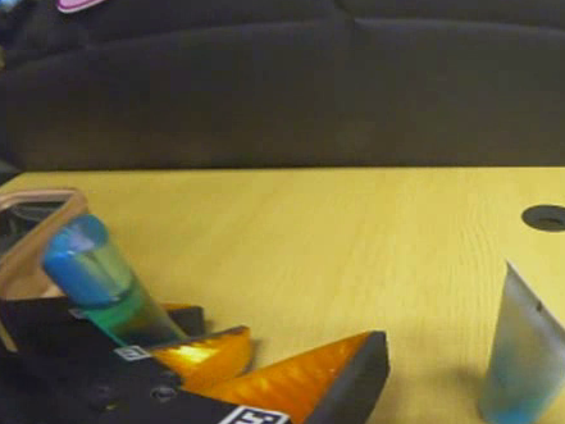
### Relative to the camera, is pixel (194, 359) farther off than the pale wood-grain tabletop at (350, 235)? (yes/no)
no

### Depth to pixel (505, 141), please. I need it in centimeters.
39.8 centimetres

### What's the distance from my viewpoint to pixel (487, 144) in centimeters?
40.8 centimetres

